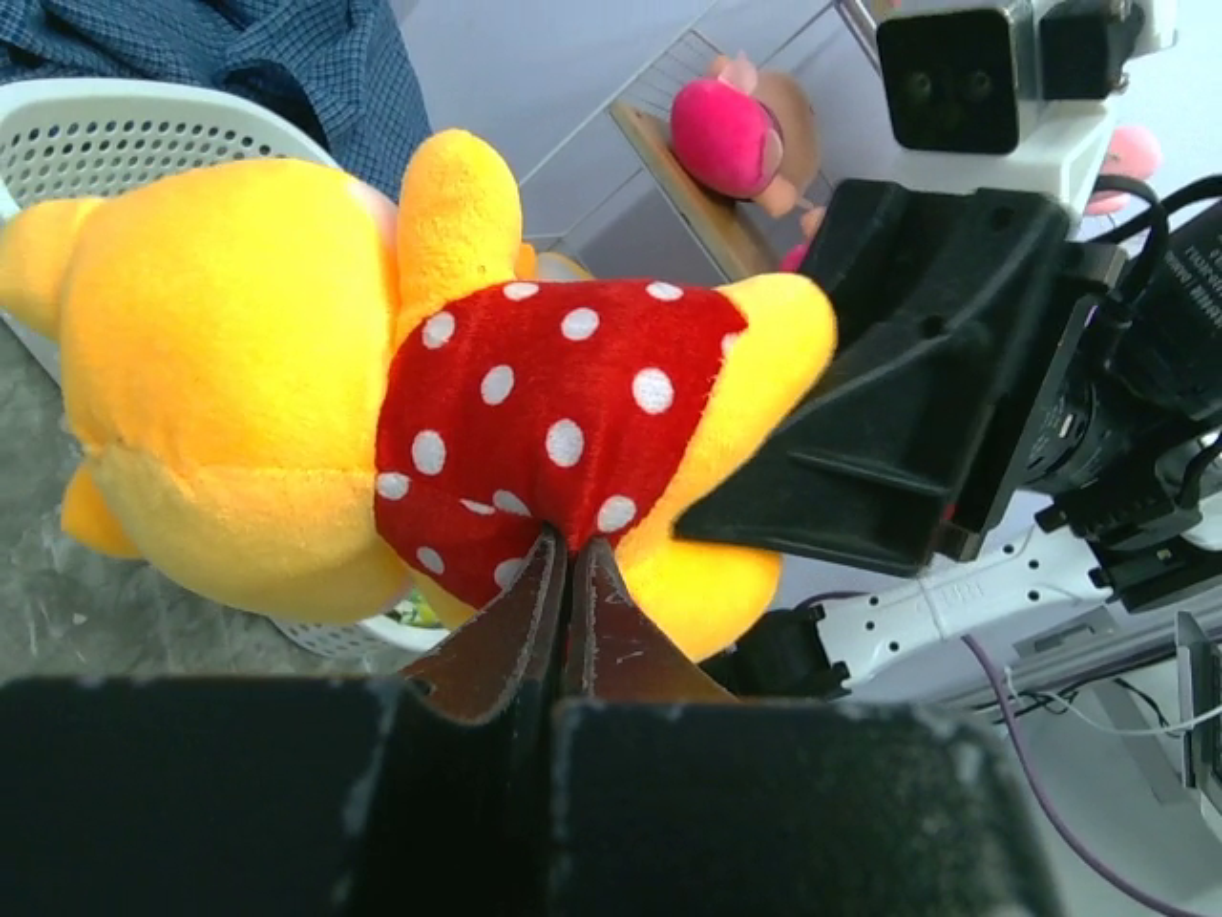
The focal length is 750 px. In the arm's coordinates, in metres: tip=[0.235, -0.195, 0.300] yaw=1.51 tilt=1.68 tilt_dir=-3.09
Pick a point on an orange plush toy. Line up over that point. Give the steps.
Orange plush toy: pixel (329, 402)
Going straight down, the gripper lands at: (578, 552)
Error right in the image ≈ -0.050 m
Error up in the image ≈ 0.023 m
Image right, in the arm's axes = (cos(yaw), sin(yaw)) = (cos(1.51), sin(1.51)) = (0.061, 0.998)
Image up, in the arm's axes = (-sin(yaw), cos(yaw)) = (-0.998, 0.061)
Move = error right × image right + error up × image up = -0.050 × (0.061, 0.998) + 0.023 × (-0.998, 0.061) = (-0.026, -0.048) m
New position = tip + move = (0.235, -0.195) + (-0.026, -0.048) = (0.209, -0.243) m
Length of the move = √((-0.026)² + (-0.048)²) = 0.055 m
Lined up already (within 0.02 m)? 0.055 ≥ 0.02, so no
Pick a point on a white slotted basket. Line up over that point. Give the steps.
White slotted basket: pixel (100, 138)
Going straight down, the gripper lands at: (578, 552)
Error right in the image ≈ -0.176 m
Error up in the image ≈ 0.311 m
Image right, in the arm's axes = (cos(yaw), sin(yaw)) = (cos(1.51), sin(1.51)) = (0.061, 0.998)
Image up, in the arm's axes = (-sin(yaw), cos(yaw)) = (-0.998, 0.061)
Move = error right × image right + error up × image up = -0.176 × (0.061, 0.998) + 0.311 × (-0.998, 0.061) = (-0.321, -0.157) m
New position = tip + move = (0.235, -0.195) + (-0.321, -0.157) = (-0.086, -0.352) m
Length of the move = √((-0.321)² + (-0.157)²) = 0.357 m
Lined up already (within 0.02 m)? 0.357 ≥ 0.02, so no
